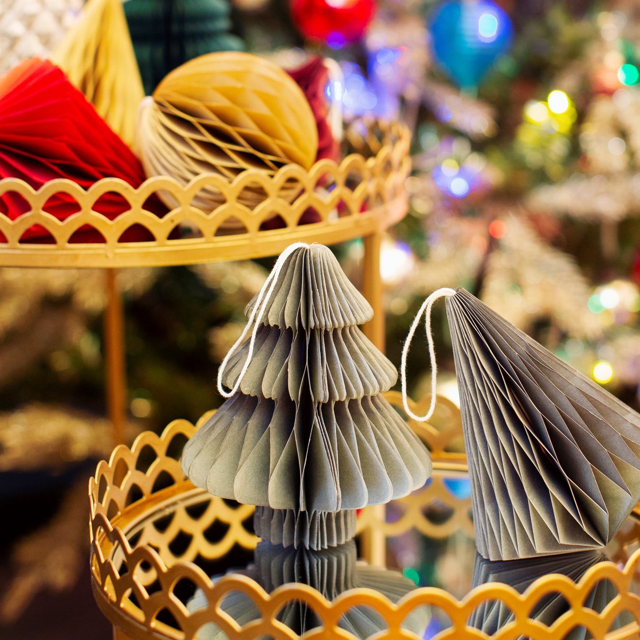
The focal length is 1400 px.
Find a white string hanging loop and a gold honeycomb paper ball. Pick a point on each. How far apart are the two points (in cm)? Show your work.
White string hanging loop: at (254, 320), depth: about 58.1 cm
Gold honeycomb paper ball: at (227, 123), depth: about 60.4 cm
Difference in the image plane: about 8.7 cm
Depth difference = 60.4 - 58.1 = 2.3 cm
Distance = sqrt(difference in the image plane^2 + depth difference^2) = sqrt(8.7^2 + 2.3^2) = 9.0 cm
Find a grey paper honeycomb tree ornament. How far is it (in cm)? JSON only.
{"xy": [308, 411], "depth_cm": 54.0}
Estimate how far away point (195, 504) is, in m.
0.628
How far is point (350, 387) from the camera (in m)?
0.538
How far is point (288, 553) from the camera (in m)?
0.559
